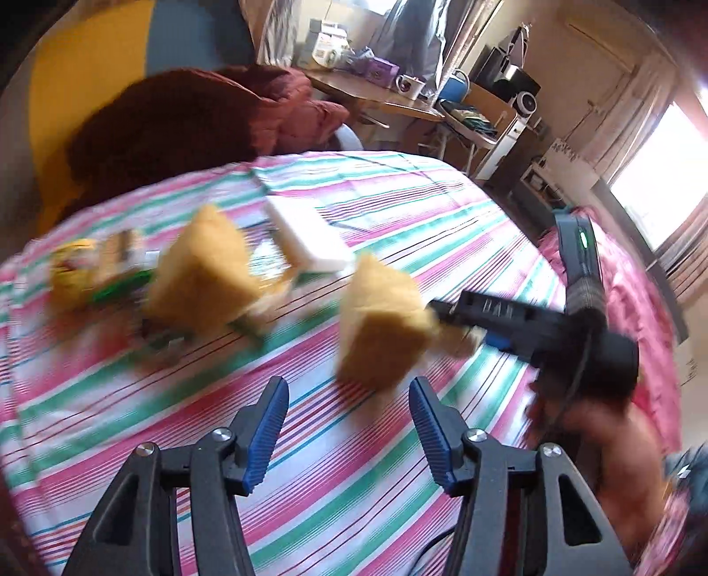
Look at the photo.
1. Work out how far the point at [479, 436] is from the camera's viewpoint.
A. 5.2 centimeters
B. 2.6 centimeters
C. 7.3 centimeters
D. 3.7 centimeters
C. 7.3 centimeters
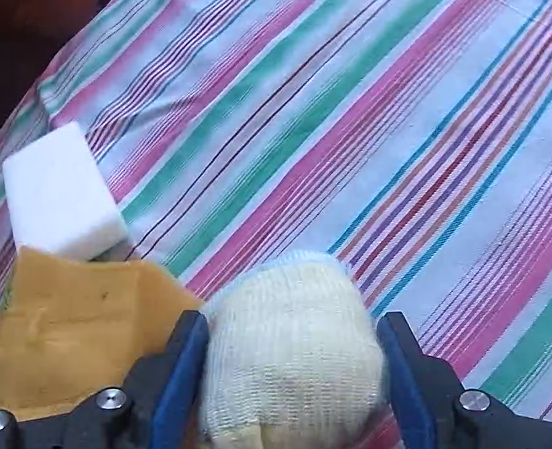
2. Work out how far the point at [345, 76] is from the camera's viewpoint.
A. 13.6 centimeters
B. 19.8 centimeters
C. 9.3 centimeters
B. 19.8 centimeters
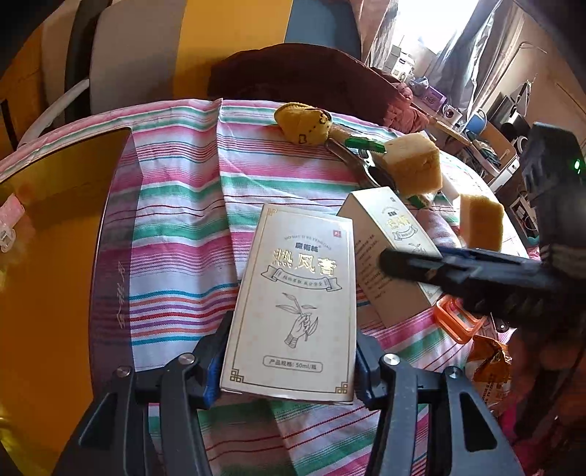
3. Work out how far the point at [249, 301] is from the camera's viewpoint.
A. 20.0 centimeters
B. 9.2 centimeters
B. 9.2 centimeters
